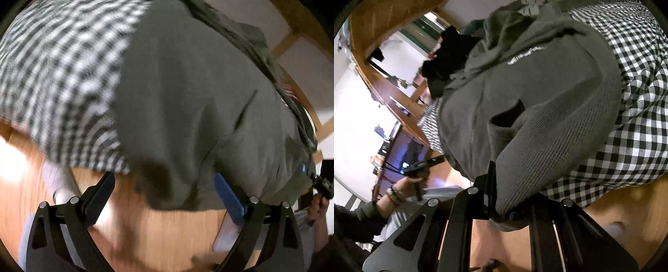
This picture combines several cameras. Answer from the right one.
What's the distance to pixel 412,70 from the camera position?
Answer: Depth: 164.9 centimetres.
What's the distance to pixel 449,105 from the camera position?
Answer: Depth: 40.9 centimetres.
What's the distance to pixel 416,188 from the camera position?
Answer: Depth: 38.3 centimetres.
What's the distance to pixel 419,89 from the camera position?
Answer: Depth: 88.3 centimetres.
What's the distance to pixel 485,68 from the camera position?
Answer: Depth: 30.9 centimetres.
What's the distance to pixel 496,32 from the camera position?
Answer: Depth: 31.1 centimetres.
